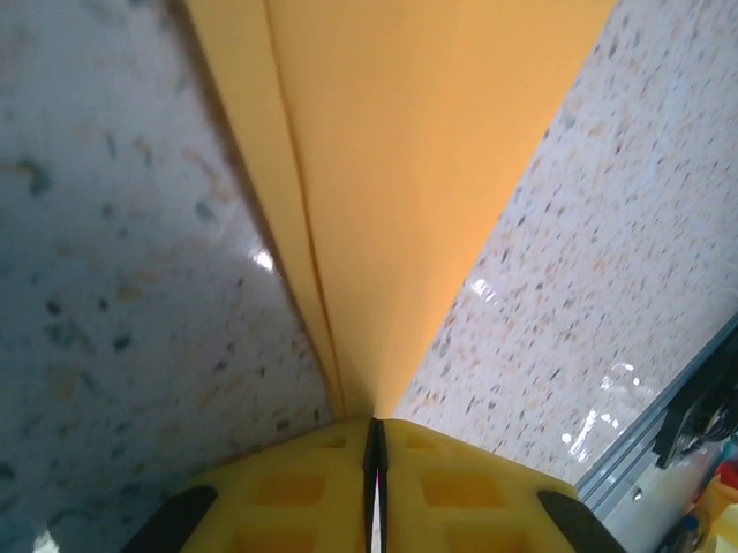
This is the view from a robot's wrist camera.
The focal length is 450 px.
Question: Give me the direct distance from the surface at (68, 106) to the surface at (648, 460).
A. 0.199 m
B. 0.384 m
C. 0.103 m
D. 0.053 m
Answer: B

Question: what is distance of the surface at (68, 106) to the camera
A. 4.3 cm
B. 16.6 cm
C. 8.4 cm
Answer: A

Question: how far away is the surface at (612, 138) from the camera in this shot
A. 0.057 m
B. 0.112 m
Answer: B

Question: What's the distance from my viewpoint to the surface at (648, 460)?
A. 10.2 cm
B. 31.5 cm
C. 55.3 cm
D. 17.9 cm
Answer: B

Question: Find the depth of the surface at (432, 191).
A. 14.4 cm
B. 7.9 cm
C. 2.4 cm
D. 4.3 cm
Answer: B

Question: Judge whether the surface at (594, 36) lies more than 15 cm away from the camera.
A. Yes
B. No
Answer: B

